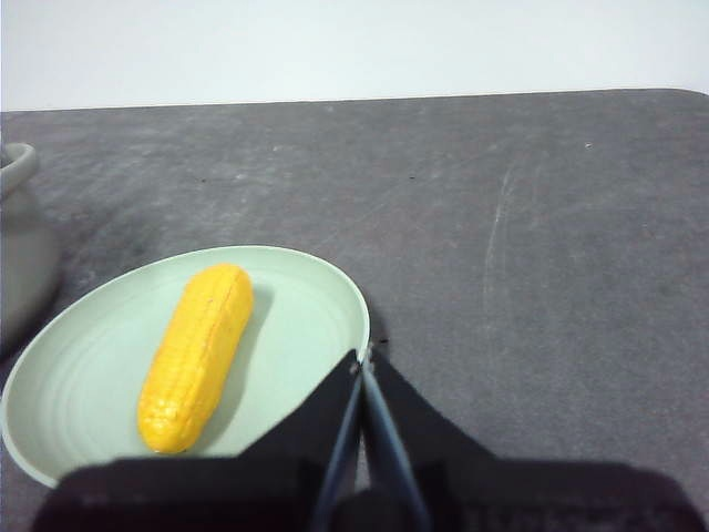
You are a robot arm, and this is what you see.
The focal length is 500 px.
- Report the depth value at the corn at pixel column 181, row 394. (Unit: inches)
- 9.5 in
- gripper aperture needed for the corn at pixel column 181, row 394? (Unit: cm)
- 3.7 cm
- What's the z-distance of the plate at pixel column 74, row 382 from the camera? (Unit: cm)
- 29.4 cm
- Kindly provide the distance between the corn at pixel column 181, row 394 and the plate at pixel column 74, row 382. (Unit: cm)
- 9.8 cm
